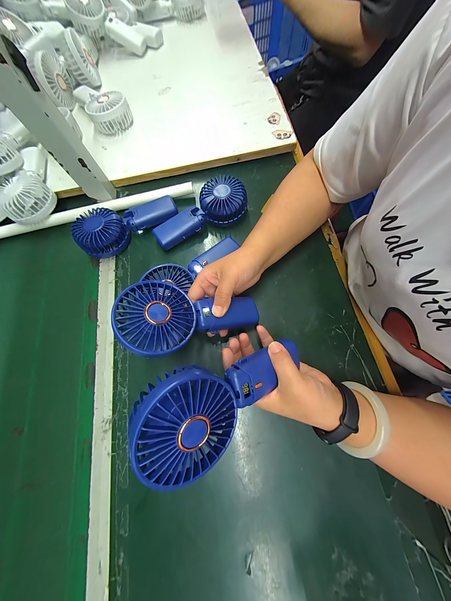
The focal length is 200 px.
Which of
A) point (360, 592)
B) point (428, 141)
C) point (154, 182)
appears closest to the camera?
point (428, 141)

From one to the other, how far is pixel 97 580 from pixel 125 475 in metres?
0.105

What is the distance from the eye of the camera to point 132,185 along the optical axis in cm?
41.5

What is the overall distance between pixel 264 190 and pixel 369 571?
0.562m

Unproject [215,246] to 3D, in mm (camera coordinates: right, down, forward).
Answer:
(-17, -91, 334)

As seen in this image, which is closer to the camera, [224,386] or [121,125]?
[224,386]

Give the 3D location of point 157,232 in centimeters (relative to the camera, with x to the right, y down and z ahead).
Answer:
(-12.1, -11.9, 34.6)

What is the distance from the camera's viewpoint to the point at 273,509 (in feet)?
0.793

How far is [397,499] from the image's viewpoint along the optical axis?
23.8 cm

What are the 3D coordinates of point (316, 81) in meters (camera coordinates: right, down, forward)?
(0.287, -0.693, 0.619)

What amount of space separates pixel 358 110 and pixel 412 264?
19.0 centimetres

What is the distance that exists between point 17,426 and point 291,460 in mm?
402

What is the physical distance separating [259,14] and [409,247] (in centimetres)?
174.6

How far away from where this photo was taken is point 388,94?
191 millimetres

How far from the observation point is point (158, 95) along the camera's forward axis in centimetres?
47.9

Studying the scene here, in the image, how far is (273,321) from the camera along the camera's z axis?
0.315 meters

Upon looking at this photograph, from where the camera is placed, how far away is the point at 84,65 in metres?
0.441

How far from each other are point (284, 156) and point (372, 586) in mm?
654

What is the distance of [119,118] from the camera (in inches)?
16.22

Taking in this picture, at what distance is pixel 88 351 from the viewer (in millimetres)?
326

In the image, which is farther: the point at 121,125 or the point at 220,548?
the point at 121,125

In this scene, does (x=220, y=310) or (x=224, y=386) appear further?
(x=220, y=310)

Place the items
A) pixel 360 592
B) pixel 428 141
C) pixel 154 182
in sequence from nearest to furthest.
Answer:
pixel 428 141, pixel 360 592, pixel 154 182
